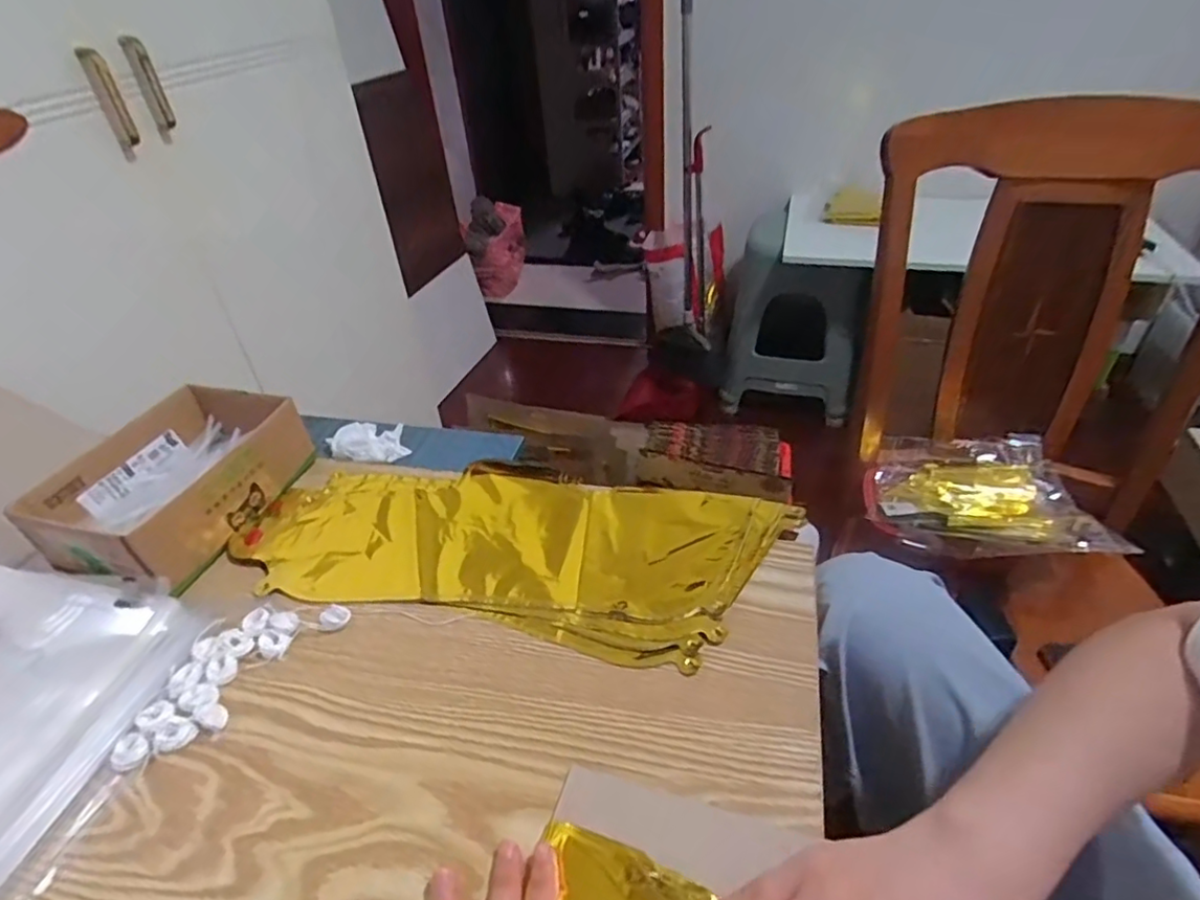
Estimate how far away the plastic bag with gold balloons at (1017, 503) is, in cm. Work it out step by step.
Endpoints: (863, 482), (1138, 552)
Actual span ≈ 38.7 cm
Span in pixels = √((1138 - 863)² + (552 - 482)²) = 284 px
Focal length ≈ 640 px
Depth = focal length × actual span / span in pixels = 640 × 38.7 / 284 = 87.2 cm
